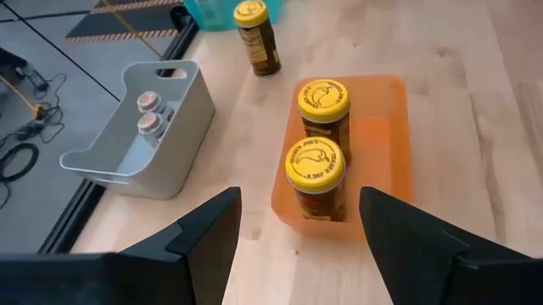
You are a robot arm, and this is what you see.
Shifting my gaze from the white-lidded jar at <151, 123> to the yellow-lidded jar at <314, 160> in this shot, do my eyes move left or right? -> right
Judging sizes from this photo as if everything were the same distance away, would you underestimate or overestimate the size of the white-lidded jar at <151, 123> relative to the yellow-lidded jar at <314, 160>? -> underestimate
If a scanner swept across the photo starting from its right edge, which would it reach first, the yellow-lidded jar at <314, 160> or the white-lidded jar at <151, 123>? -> the yellow-lidded jar
